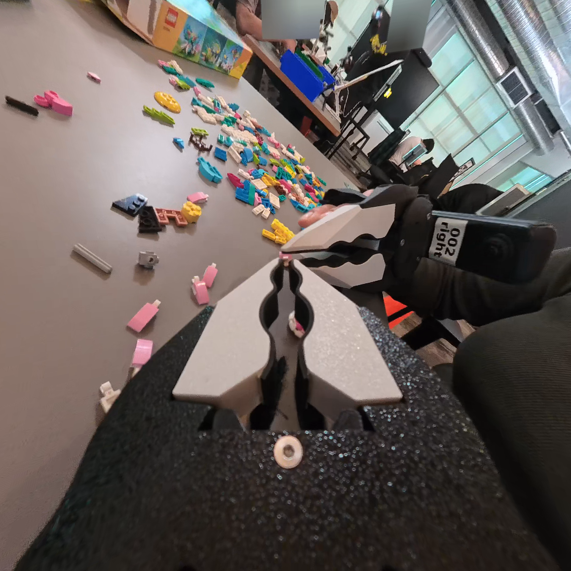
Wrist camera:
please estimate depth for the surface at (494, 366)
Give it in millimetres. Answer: About 237 millimetres
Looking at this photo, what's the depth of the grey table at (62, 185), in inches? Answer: About 6.4 inches
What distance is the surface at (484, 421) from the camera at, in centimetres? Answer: About 22.3 centimetres
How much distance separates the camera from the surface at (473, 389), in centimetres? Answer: About 24.6 centimetres
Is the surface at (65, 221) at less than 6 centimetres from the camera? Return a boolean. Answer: False
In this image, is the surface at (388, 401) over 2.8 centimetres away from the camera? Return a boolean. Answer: True
